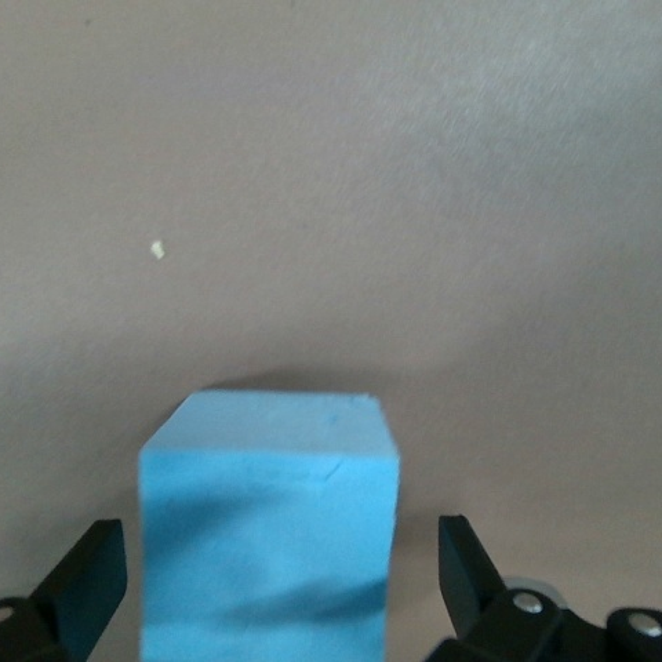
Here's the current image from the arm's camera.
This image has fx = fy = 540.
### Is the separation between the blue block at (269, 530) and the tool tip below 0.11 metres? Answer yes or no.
yes

